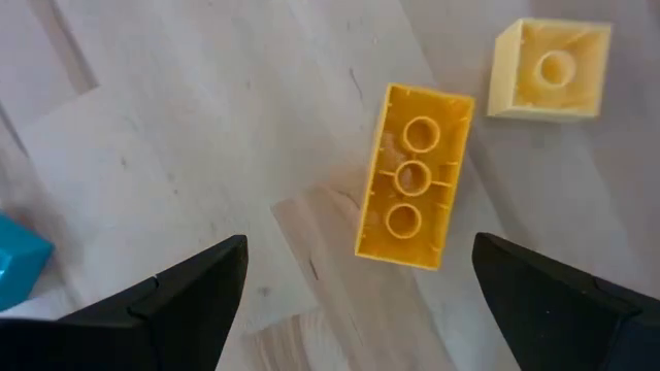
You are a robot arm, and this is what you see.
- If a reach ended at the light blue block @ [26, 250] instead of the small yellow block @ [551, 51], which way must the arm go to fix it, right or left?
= right
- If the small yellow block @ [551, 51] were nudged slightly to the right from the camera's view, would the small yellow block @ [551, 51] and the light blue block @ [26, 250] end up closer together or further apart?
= further apart
